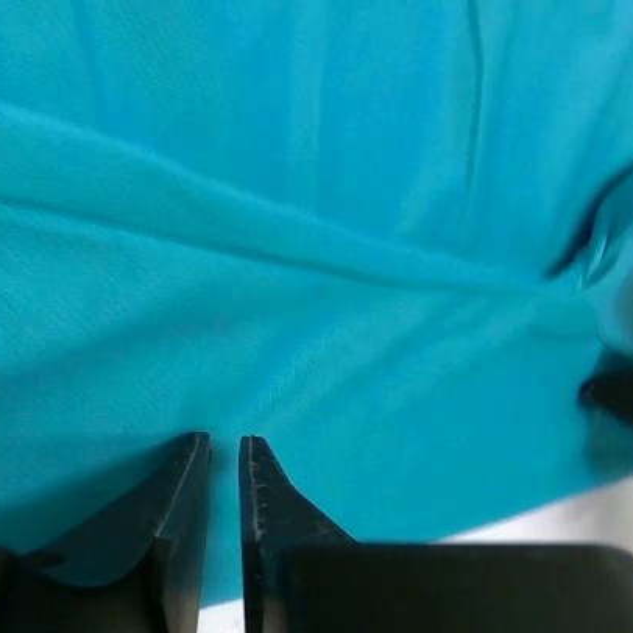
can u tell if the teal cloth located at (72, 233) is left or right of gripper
left

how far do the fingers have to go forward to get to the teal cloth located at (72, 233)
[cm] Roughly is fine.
2 centimeters

